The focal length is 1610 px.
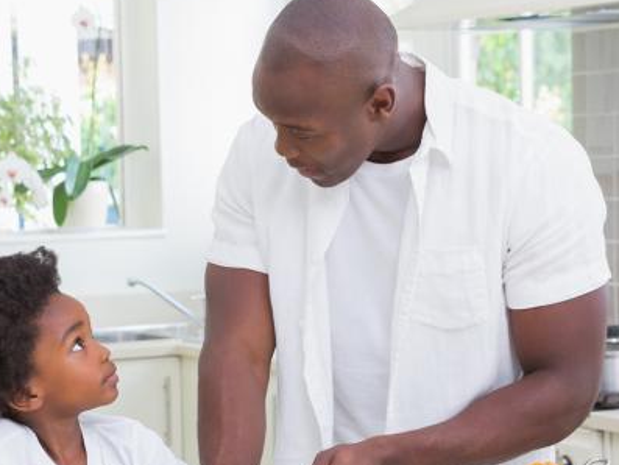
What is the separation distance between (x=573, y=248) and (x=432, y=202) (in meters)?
0.17

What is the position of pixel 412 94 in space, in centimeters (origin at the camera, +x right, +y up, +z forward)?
(12, 16, 187)

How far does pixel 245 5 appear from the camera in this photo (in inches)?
195

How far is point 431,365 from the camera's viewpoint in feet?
6.38

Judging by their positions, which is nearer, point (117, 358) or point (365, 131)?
point (365, 131)

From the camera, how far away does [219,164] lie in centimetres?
490

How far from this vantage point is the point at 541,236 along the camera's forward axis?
1855 mm

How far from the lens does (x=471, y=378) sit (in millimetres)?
1942

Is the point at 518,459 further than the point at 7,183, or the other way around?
the point at 7,183

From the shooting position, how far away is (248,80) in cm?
497

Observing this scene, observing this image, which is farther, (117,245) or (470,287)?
(117,245)

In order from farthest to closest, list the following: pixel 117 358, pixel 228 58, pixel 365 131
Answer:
pixel 228 58
pixel 117 358
pixel 365 131

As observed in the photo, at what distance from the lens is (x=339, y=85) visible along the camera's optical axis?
5.60 feet

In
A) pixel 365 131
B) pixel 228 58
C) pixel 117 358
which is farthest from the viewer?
pixel 228 58

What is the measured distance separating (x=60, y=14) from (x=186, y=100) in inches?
18.5

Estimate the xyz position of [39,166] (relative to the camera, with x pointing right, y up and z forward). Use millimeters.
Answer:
(-807, 199, 4797)

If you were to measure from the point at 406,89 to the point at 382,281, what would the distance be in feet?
0.84

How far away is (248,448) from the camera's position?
1933 millimetres

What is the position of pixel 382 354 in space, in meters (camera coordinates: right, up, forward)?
(0.09, -0.15, 1.99)

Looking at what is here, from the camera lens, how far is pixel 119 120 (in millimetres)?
4950

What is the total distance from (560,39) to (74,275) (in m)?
1.59

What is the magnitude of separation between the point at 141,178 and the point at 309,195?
2.98 m

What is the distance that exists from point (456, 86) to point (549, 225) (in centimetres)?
20
